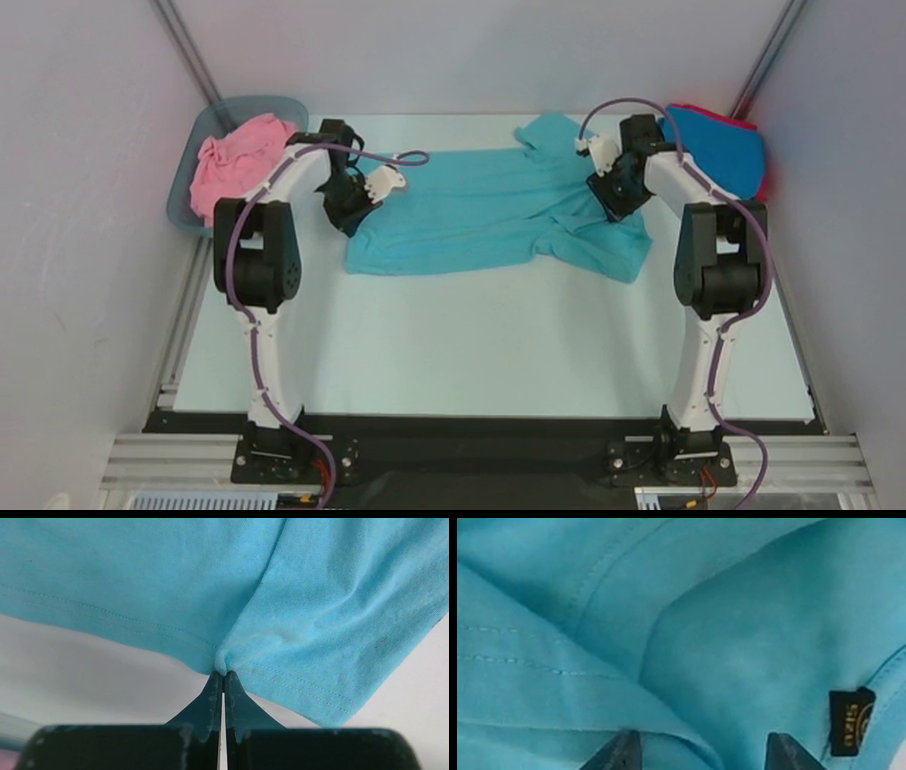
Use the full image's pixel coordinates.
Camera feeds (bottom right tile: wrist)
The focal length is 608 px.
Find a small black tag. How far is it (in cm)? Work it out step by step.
Position in the image: (848, 720)
Opposite edges: (850, 756), (852, 693)
Size in the image = sqrt((852 - 850)**2 + (756 - 693)**2) = 63 px
True size ~ 1.6 cm
Distance = focal length * true size / size in the image = 608 * 1.6 / 63 = 15.4 cm
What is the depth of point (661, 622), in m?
0.15
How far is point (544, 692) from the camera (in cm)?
13.7
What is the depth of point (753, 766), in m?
0.17
